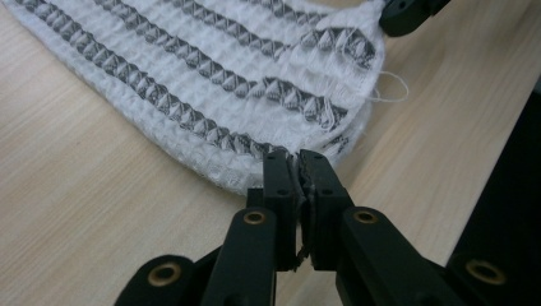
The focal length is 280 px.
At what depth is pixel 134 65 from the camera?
174 mm

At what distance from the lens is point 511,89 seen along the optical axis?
0.152m

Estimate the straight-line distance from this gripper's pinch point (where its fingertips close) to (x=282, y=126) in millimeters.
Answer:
20

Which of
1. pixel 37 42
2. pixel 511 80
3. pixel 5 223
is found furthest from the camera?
pixel 37 42

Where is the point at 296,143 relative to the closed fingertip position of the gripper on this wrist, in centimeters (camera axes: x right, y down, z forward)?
(0.1, -1.1, -0.2)

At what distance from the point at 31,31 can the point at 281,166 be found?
224mm

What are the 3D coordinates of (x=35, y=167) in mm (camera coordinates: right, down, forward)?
(-126, 8, 146)

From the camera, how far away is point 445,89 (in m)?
0.154

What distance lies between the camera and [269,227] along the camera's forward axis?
0.212 ft

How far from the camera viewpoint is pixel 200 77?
0.167 metres

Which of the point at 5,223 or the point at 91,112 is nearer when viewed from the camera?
the point at 5,223

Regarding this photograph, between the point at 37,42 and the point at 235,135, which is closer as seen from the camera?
the point at 235,135

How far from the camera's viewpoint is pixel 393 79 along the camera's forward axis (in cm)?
15.9

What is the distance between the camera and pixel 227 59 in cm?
17.3

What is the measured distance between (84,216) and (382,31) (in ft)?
0.540

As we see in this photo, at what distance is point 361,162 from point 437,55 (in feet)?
0.291

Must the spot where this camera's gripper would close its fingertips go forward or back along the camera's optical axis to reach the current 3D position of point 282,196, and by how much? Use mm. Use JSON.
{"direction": "back", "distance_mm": 39}

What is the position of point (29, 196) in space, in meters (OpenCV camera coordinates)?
(-0.122, 0.022, 0.139)

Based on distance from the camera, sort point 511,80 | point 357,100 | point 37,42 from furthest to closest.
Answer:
1. point 37,42
2. point 511,80
3. point 357,100

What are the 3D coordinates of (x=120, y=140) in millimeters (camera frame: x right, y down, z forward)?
(-82, -7, 151)

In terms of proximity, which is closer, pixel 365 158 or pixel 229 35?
pixel 365 158

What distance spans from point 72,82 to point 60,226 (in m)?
0.093

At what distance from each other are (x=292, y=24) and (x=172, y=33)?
8.1 cm

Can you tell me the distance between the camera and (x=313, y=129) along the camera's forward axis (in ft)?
0.369

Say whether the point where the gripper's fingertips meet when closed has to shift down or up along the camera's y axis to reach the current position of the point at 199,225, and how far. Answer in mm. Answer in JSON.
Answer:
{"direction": "down", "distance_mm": 26}

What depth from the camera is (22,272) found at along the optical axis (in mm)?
123
